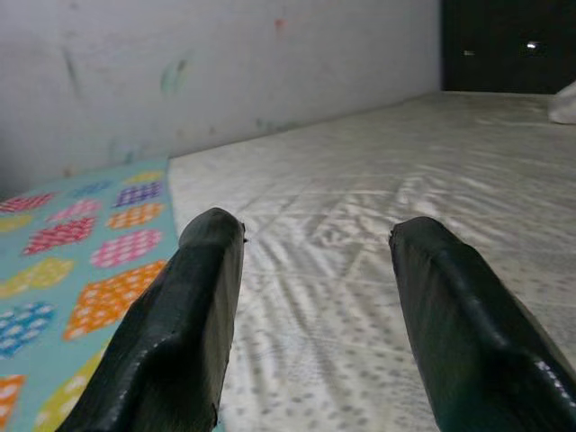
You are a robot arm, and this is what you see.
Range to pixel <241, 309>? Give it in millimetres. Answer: 450 mm.
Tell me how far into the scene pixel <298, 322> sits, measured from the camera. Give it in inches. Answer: 16.1 in.
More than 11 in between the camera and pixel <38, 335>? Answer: Yes.
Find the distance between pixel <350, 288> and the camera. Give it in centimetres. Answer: 44.8 cm.
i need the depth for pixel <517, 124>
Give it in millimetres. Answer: 988 mm.
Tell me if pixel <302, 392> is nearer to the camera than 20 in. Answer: Yes.
